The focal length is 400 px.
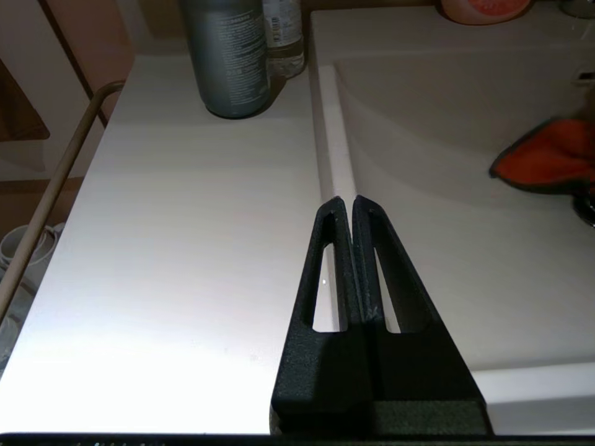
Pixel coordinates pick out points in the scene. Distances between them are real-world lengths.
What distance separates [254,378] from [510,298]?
23.1cm

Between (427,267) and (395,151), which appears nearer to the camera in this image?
(427,267)

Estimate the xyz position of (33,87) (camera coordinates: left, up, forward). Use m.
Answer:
(0.356, 0.183, 0.553)

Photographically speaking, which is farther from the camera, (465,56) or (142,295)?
(465,56)

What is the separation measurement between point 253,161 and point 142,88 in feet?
0.627

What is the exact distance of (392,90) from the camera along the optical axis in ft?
1.376

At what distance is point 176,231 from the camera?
0.329 meters

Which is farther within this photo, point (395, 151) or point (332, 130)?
point (395, 151)

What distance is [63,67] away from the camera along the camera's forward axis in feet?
1.744

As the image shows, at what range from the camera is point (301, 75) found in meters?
0.482

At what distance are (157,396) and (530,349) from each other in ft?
0.905

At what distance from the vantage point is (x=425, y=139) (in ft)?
1.467

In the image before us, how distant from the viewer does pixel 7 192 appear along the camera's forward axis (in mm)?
735

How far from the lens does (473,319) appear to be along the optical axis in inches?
12.64

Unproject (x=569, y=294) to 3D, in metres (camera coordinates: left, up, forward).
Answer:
(-0.240, -0.063, 0.342)

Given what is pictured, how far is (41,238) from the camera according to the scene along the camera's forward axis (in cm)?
36.2

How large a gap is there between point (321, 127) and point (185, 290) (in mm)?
175

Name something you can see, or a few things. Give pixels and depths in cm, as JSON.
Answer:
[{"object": "flat off-white counter", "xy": [176, 248], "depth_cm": 31.9}]
